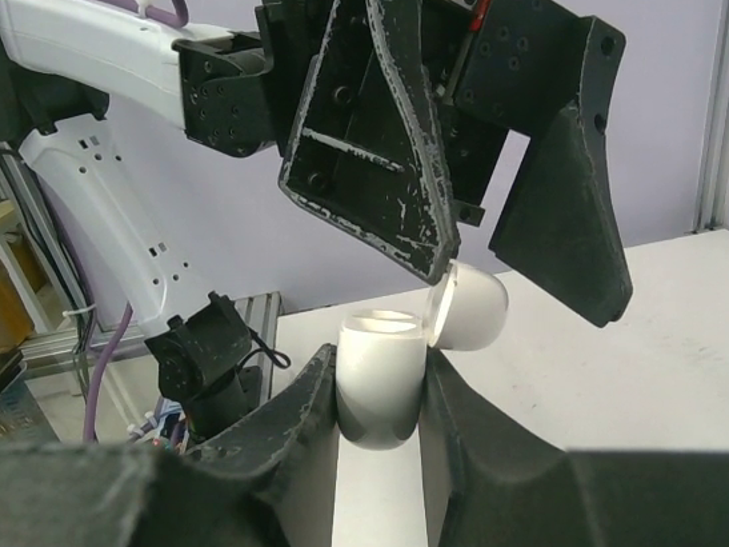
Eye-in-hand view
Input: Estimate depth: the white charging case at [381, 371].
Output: 11cm
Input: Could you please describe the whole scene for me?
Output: Two dark gripper fingers in the foreground hold a small, white, rounded case with its lid open. Another robot arm, with white links and black joints, reaches in from the left so that its black gripper is right by the lid. Behind them are a white work surface, a pale lavender wall, and some metal framing and cables on the left.
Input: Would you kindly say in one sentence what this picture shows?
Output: The picture shows two robot grippers working together on a small white case with an open lid, above a white surface.
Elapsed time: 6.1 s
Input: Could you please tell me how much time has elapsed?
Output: The elapsed time is 6.1 seconds.
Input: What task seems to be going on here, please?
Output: Opening or closing a small white case
